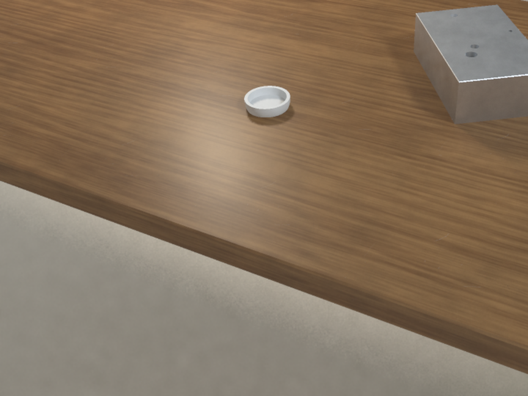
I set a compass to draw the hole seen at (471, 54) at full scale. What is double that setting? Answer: 0.013m
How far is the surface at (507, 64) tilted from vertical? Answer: 90°
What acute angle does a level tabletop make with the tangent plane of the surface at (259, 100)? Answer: 1°
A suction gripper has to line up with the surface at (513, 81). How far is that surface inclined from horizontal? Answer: 90°
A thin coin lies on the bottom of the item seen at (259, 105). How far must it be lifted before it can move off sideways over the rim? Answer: 0.009m
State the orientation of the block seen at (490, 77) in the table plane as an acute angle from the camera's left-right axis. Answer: 85°
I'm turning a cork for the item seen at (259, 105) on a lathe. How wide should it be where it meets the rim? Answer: 0.045m
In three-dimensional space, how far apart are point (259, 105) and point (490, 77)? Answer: 0.256m
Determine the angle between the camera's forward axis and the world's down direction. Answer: 53°
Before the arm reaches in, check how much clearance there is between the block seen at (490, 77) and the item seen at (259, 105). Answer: 0.170m
